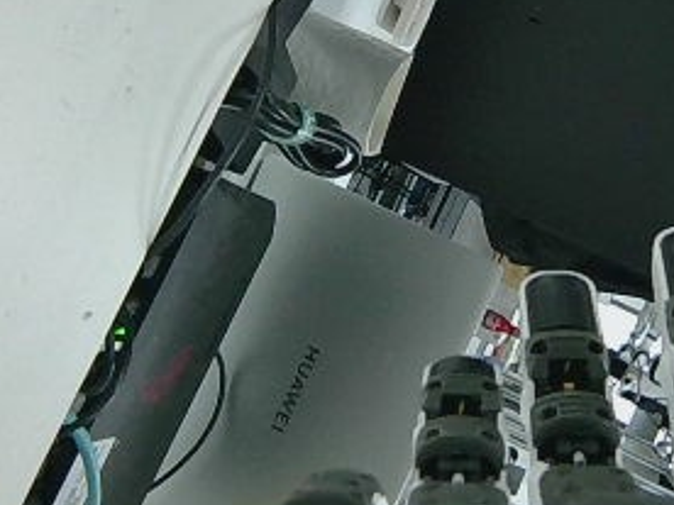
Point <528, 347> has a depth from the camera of 24 centimeters.
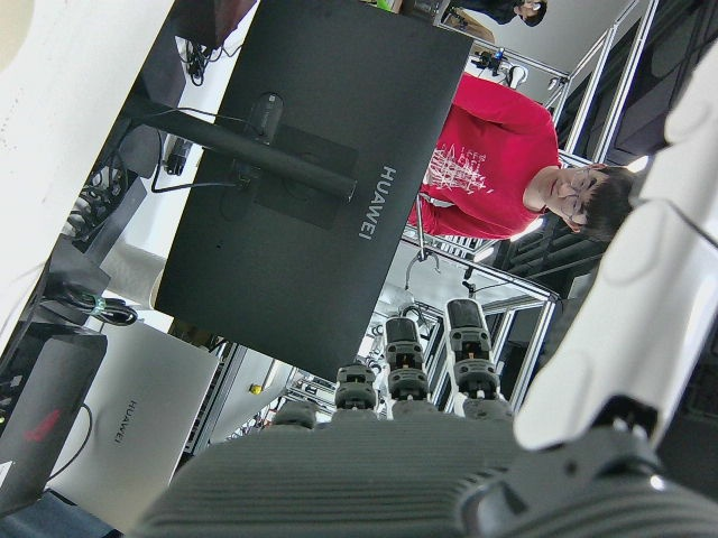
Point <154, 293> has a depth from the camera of 80 centimeters.
